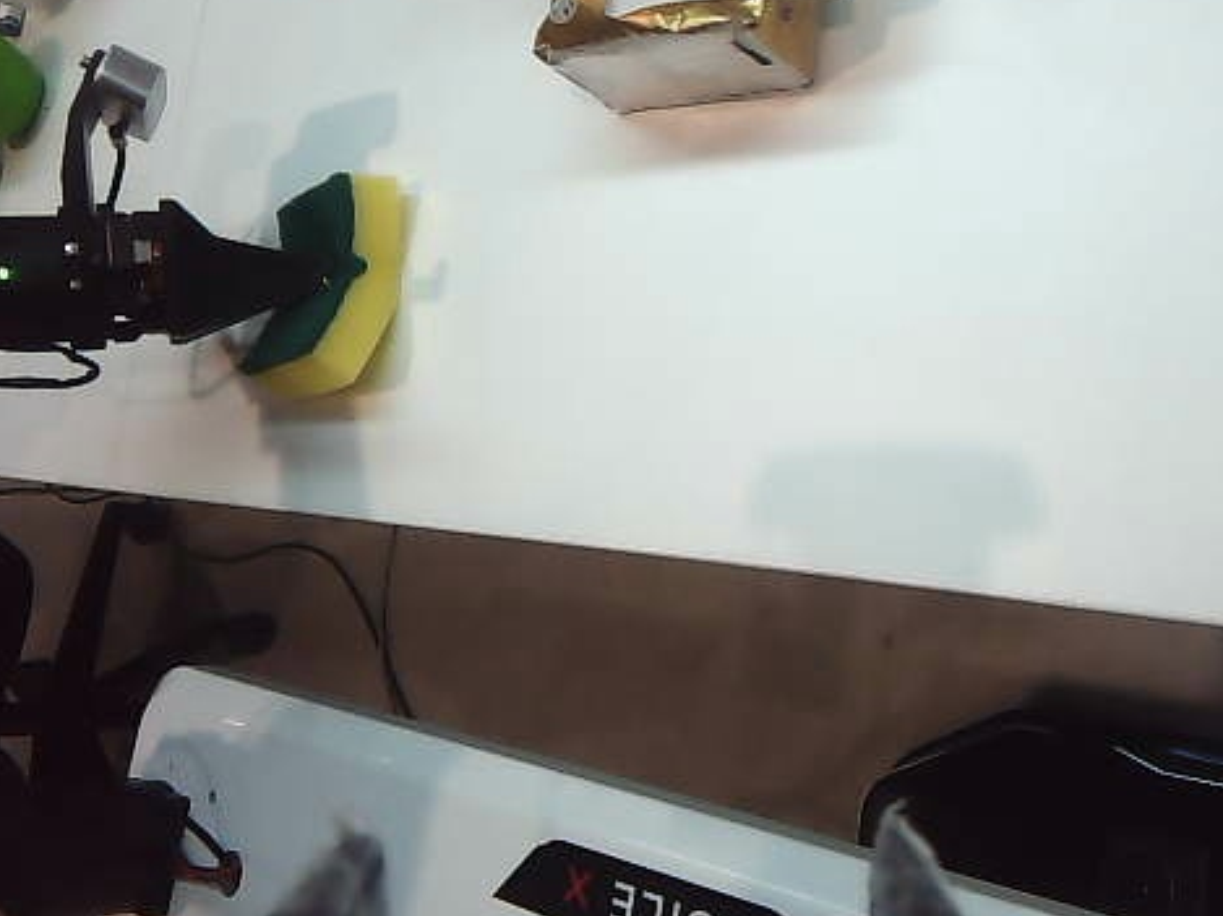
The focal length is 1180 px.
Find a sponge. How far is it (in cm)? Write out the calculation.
Location: (316, 345)
Endpoints: (303, 399), (358, 176)
Size in pixels = √((358 - 303)² + (399 - 176)²) = 230 px
Physical size ≈ 11.0 cm
Depth = focal length × physical size / size in pixels = 1180 × 11.0 / 230 = 56.4 cm
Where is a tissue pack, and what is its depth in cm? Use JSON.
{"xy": [705, 50], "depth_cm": 42.1}
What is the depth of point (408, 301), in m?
0.557
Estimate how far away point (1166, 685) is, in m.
1.043
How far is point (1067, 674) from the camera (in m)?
1.095
